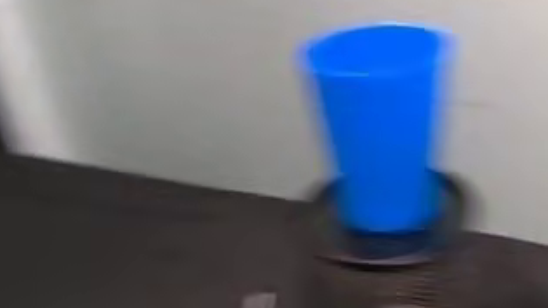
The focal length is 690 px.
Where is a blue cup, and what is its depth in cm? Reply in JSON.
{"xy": [378, 75], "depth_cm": 26.8}
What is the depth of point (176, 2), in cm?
84.6
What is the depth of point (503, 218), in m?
0.79
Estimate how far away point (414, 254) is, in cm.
29.0
